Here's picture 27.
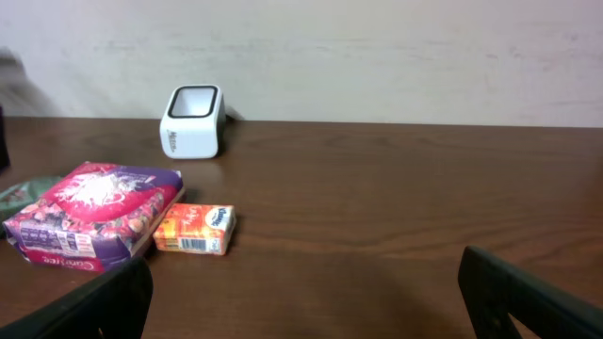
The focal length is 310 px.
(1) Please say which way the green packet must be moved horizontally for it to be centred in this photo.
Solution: Right
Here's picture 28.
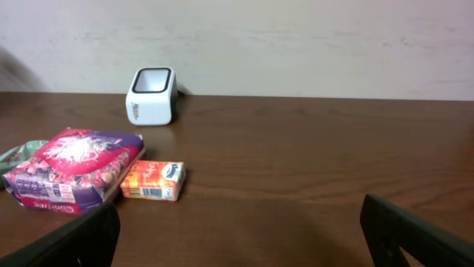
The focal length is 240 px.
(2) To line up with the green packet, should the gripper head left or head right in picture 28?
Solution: Left
